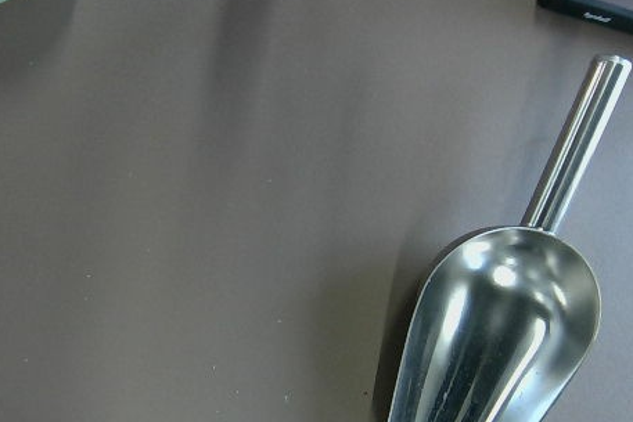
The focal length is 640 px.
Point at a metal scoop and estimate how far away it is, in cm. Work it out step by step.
Position in the image: (504, 325)
Endpoints: (472, 237), (597, 322)
Apparent span = sqrt((597 - 472)^2 + (322 - 237)^2) = 151 px
True span: about 8.0 cm
Depth = focal length * true span / apparent span = 640 * 8.0 / 151 = 33.9 cm
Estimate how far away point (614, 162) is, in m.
0.379
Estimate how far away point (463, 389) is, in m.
0.346
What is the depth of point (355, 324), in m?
0.359
